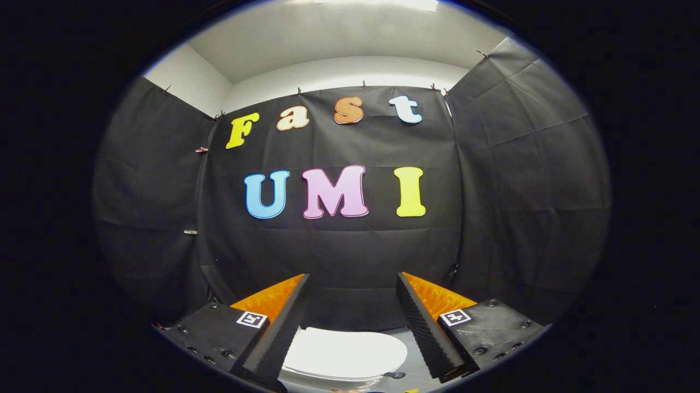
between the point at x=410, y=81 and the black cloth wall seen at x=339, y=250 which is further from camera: From the camera's viewpoint, the farther of the point at x=410, y=81 and the black cloth wall seen at x=339, y=250 is the point at x=410, y=81.
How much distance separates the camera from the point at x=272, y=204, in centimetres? Judging by eye, the point at x=272, y=204 is 97.4cm from the camera.
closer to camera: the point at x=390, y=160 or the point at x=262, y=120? Comparing the point at x=390, y=160 and the point at x=262, y=120, the smaller distance from the camera belongs to the point at x=390, y=160.
